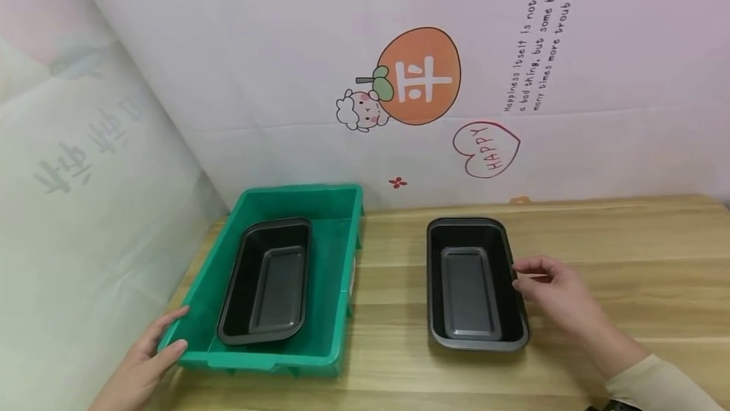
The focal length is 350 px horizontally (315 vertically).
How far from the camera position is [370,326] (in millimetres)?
544

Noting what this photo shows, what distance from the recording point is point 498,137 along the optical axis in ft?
1.915

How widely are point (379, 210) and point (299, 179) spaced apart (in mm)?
181

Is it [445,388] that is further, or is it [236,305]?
[236,305]

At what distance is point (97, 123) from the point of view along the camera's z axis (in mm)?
470

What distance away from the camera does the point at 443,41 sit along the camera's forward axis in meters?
0.474

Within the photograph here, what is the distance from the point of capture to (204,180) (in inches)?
28.53

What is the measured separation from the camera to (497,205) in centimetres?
69.9

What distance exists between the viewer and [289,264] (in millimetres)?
642

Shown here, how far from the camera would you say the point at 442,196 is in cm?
69.8

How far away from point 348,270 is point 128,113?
426 mm

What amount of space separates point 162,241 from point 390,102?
0.479 metres

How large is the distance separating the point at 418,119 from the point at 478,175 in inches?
6.92

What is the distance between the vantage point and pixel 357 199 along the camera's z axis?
63.3cm

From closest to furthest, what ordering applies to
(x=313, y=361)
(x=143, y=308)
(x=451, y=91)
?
(x=313, y=361) < (x=451, y=91) < (x=143, y=308)

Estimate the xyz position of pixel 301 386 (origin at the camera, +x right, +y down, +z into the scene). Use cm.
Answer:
(-8.9, 28.1, 48.4)

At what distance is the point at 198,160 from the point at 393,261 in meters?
0.437

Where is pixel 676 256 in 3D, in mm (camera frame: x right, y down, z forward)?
(517, 93, 574)

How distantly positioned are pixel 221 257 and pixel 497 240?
18.99 inches

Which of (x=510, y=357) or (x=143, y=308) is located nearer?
(x=510, y=357)

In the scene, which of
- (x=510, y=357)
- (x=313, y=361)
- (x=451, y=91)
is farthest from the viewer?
(x=451, y=91)

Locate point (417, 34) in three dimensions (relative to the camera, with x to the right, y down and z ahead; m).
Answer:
(0.071, -0.257, 0.467)

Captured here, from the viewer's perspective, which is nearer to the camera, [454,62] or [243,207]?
[454,62]
